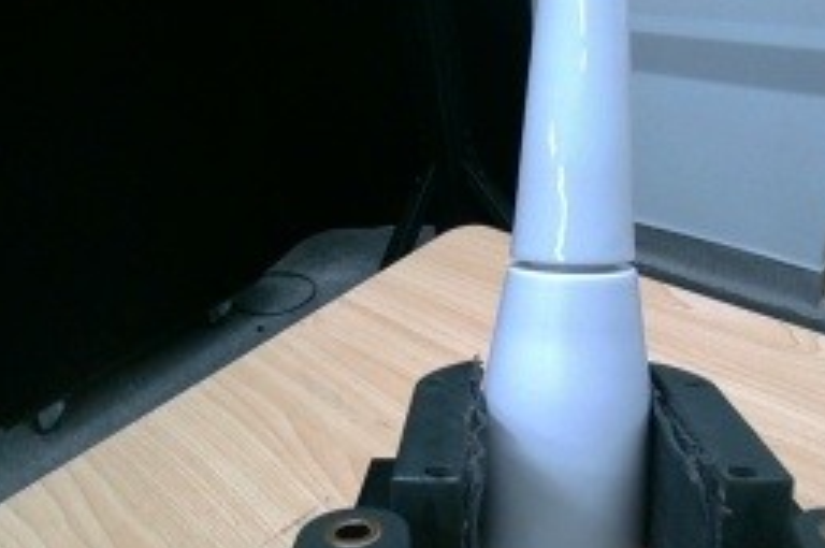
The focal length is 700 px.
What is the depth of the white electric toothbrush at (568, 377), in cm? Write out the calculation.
Physical size ≈ 2.1 cm
Edge pixels: (484, 375), (649, 380)
Size in the image = sqrt((649 - 484)^2 + (380 - 375)^2) = 165 px
Distance from the camera = focal length * physical size / size in the image = 700 * 2.1 / 165 = 8.9 cm
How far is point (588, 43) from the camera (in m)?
0.08
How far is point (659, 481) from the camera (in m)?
0.09
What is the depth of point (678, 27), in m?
1.28
